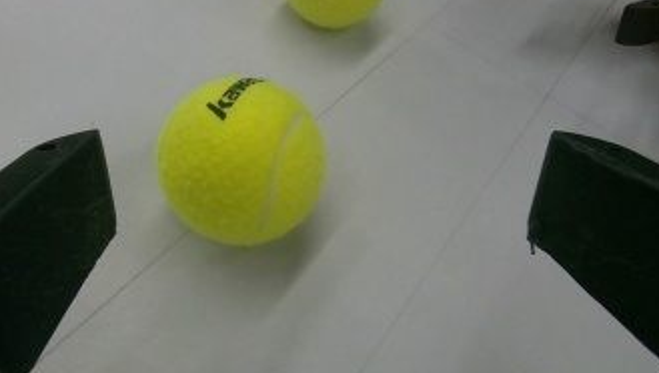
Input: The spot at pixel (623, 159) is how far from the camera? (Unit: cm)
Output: Depth: 7.7 centimeters.
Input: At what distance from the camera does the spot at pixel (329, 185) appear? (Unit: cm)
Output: It's 21.5 centimeters away.
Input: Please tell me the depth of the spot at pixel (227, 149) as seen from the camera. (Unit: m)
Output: The spot at pixel (227, 149) sits about 0.142 meters away.
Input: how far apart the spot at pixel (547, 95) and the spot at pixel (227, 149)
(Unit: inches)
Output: Somewhere around 9.1 inches.
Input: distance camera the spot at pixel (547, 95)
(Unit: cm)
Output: Roughly 29.0 centimeters from the viewpoint.
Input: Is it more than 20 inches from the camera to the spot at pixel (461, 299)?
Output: no
